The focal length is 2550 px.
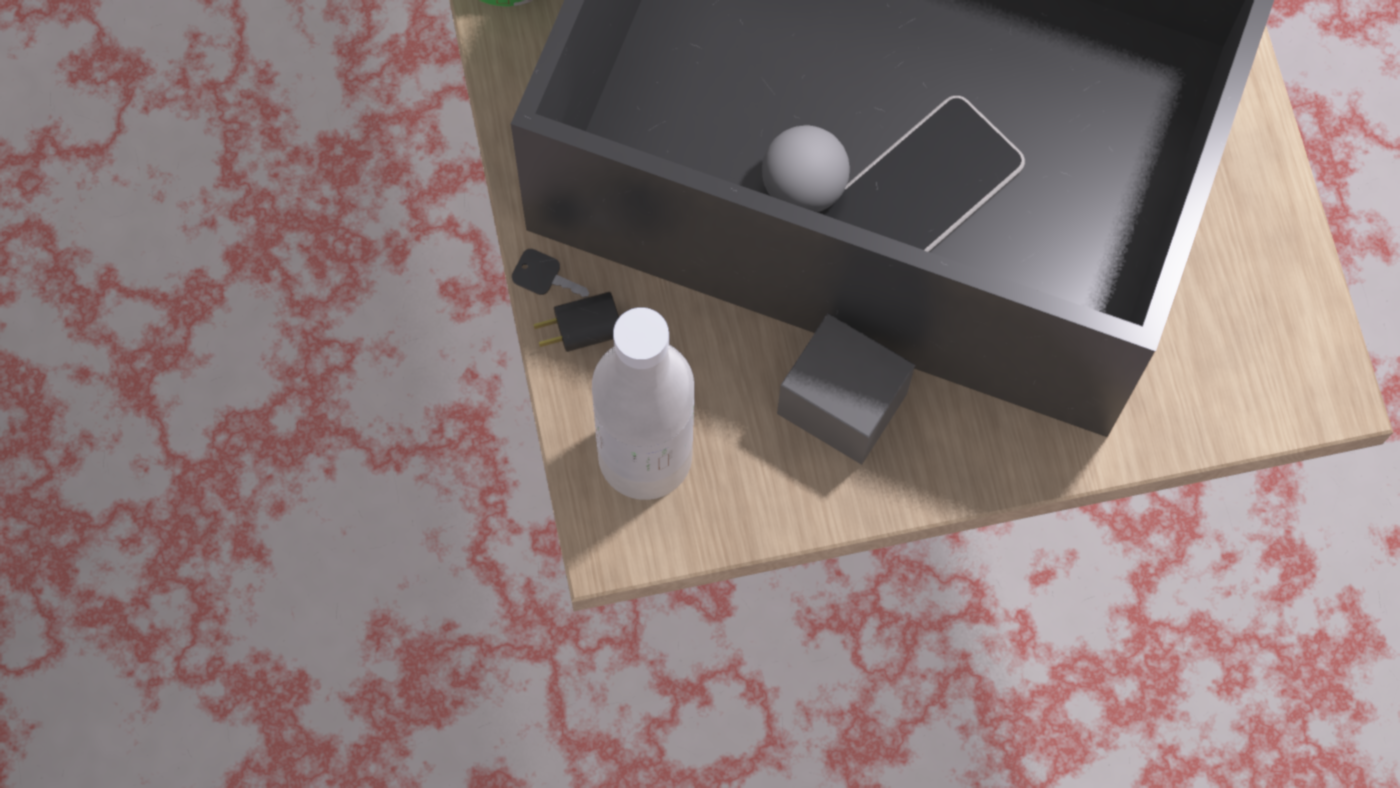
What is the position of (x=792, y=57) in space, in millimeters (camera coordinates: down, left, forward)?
(-225, -62, 1704)

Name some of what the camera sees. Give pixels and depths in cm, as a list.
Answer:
- phone [931, 178]: 166.9 cm
- key [542, 274]: 165.4 cm

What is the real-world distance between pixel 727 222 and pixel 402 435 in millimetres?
1084

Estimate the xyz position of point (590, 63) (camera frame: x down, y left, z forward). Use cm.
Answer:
(-21.0, 7.0, 162.0)

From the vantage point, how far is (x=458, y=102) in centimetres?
266.6

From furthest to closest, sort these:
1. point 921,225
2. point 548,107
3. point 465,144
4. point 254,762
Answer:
point 465,144, point 254,762, point 921,225, point 548,107

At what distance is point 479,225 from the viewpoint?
2.623 meters

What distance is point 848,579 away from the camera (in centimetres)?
251.0

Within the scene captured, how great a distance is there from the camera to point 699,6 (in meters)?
1.715

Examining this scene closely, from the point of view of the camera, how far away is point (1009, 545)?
2.523m

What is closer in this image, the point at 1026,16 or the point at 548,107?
the point at 548,107

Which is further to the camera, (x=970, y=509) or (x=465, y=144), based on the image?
(x=465, y=144)

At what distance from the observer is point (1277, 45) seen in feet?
8.845

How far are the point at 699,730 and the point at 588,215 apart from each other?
3.183 feet

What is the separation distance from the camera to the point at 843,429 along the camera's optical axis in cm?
157.7

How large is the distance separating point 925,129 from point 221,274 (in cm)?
112.3

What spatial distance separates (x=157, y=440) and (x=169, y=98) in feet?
1.228

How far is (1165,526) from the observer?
8.303 feet
